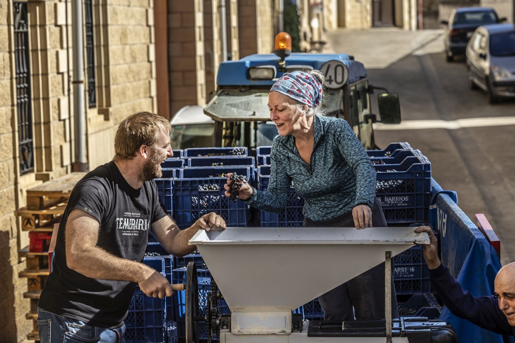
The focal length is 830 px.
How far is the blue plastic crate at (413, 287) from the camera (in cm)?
629.7
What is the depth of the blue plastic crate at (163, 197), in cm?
612.5
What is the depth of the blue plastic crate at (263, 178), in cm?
637.5
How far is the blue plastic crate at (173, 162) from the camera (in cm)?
702.0
